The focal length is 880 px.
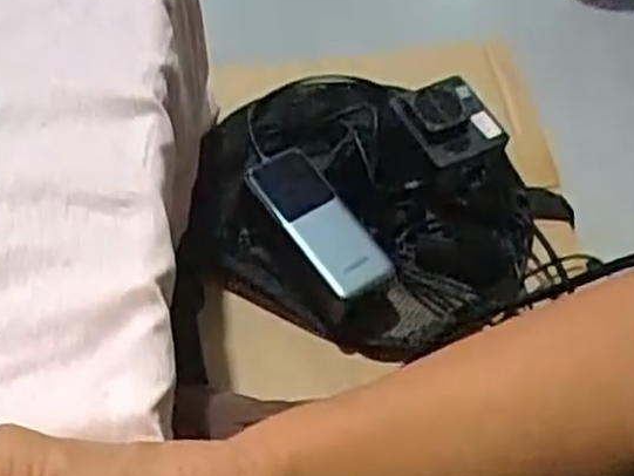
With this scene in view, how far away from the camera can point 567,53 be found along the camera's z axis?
1.18m

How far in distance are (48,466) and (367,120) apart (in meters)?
0.45

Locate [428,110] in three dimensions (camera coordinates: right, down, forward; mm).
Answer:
(87, -99, 681)

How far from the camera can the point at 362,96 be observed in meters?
0.71

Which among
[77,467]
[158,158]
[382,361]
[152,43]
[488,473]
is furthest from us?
[382,361]

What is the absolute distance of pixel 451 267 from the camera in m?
0.67

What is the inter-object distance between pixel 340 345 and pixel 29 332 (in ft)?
1.02

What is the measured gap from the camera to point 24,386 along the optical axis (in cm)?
35.3

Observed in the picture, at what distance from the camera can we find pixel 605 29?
1.21 metres

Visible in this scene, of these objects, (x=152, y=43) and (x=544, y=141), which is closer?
(x=152, y=43)

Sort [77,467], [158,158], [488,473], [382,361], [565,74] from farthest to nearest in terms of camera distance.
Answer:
[565,74] → [382,361] → [158,158] → [488,473] → [77,467]

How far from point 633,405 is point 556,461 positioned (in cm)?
3.6

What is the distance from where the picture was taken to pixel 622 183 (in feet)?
4.45

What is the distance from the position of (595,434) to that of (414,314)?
0.33m

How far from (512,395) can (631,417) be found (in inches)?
1.74

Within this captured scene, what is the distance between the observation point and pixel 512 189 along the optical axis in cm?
69.0

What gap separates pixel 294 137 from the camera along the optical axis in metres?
0.69

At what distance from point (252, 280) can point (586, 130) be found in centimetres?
78.7

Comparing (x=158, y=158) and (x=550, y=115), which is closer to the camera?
(x=158, y=158)

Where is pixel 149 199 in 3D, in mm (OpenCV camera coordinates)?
(-77, -18, 404)

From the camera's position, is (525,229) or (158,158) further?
(525,229)

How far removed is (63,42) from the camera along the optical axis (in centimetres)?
44.4

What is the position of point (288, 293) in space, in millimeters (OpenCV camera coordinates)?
(-21, 41, 647)
